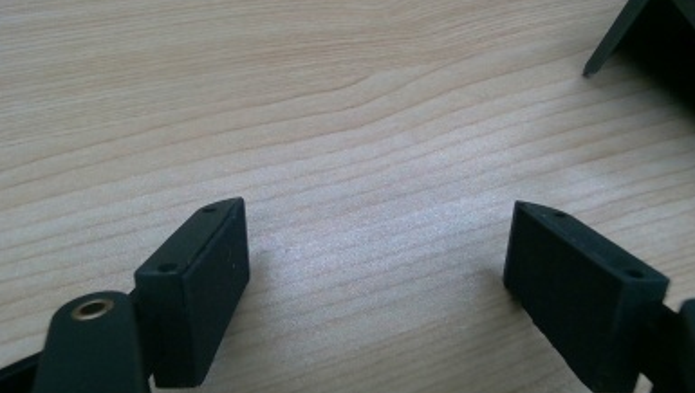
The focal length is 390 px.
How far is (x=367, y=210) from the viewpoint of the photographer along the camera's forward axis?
119mm

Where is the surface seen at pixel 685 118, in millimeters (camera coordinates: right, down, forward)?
(119, -28, 141)

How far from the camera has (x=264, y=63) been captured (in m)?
0.15

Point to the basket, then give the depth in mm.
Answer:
(670, 33), 158 mm

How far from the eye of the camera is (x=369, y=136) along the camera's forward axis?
13.2cm

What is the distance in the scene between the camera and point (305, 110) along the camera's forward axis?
0.14m

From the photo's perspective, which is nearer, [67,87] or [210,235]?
[210,235]

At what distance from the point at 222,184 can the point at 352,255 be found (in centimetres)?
4.6

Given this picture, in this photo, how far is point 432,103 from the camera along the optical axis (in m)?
0.14

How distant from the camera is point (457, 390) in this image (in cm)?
9.6

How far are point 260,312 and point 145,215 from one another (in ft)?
0.15

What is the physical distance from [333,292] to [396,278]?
18 millimetres

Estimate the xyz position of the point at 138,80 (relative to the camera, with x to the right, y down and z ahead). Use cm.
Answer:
(-7.6, -4.2, 14.1)

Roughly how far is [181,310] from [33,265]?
0.07 m

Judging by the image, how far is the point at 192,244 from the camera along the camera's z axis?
70 mm

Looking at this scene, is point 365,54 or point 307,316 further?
point 365,54

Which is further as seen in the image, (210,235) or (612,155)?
(612,155)

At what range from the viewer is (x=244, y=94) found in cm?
14.0
